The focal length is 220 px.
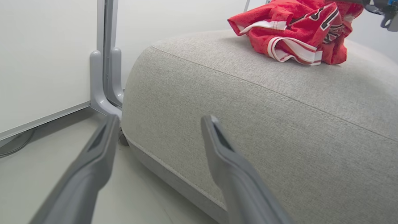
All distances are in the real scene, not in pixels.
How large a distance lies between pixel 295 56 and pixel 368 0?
0.111 m

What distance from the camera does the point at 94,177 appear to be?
0.073 metres

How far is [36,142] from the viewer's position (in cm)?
55.0

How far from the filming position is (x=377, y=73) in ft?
1.354

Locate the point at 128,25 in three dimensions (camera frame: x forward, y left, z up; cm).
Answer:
(66.2, 22.4, 27.6)

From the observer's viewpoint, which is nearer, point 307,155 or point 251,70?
point 307,155

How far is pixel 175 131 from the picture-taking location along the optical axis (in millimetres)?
394

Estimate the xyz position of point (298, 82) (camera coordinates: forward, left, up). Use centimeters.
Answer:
(32.5, -13.8, 4.1)

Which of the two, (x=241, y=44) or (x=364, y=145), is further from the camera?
(x=241, y=44)

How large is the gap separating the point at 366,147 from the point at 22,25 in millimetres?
614

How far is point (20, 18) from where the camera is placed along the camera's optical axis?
391 mm

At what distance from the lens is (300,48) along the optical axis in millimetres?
353

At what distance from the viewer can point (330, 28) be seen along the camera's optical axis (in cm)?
35.5

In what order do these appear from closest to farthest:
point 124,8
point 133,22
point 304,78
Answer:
1. point 304,78
2. point 124,8
3. point 133,22

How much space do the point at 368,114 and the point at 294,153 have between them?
98 mm

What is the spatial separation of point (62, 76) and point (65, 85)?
0.029m

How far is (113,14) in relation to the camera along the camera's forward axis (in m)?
0.596

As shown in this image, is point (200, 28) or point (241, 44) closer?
point (241, 44)

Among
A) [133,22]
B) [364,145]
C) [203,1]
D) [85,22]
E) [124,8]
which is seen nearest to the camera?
[364,145]

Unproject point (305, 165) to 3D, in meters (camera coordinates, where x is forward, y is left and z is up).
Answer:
(0.296, -0.133, -0.067)

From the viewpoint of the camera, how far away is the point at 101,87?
66.6cm

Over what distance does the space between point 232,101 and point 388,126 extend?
183 mm

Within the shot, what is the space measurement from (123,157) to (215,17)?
86.6 centimetres
